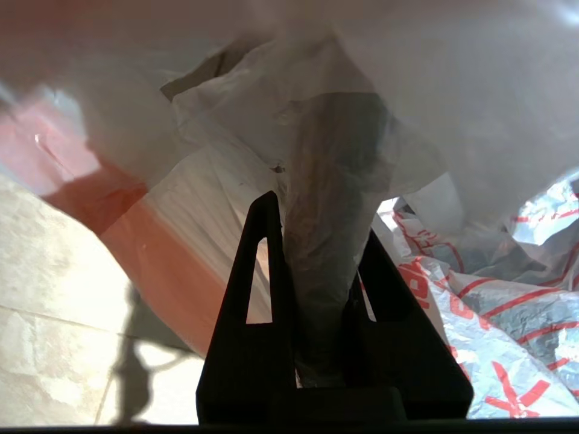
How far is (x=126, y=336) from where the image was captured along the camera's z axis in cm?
40.7

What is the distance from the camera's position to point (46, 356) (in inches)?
15.84

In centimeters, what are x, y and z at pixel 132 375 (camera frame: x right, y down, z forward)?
(-17.3, 17.4, 41.9)

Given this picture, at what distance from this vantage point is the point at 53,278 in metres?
0.373

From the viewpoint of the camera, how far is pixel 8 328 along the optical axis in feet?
1.255

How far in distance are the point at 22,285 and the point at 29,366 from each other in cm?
10.1

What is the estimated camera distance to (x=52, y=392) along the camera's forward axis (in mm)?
418

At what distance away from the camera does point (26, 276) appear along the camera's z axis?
1.202 ft

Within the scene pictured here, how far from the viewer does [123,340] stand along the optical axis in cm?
40.7

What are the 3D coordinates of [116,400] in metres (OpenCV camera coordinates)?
(-0.196, 0.207, 0.430)

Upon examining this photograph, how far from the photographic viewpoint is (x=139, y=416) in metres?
0.441

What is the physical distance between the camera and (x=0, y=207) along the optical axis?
1.095 ft

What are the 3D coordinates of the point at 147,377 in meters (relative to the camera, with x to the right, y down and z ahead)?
(-0.156, 0.176, 0.421)
